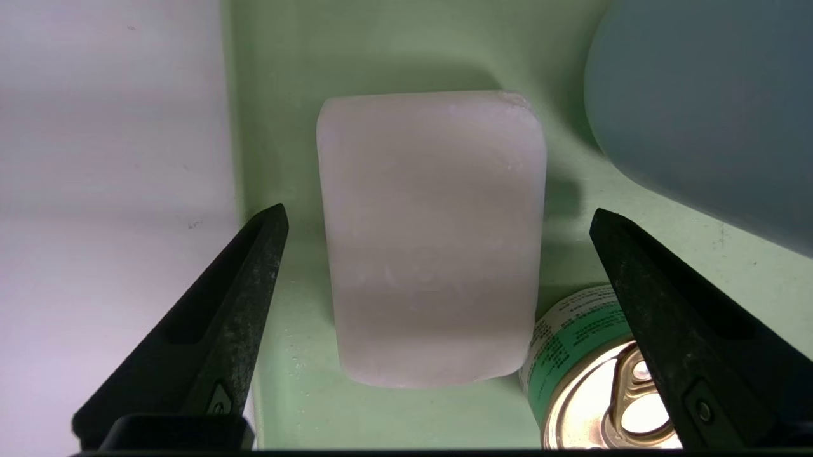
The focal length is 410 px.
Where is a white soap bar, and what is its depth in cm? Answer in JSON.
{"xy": [433, 156], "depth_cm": 10.3}
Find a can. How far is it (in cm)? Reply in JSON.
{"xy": [588, 386], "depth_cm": 11.4}
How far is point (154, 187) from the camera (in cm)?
13.3
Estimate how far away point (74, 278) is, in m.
0.142
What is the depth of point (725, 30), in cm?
6.2
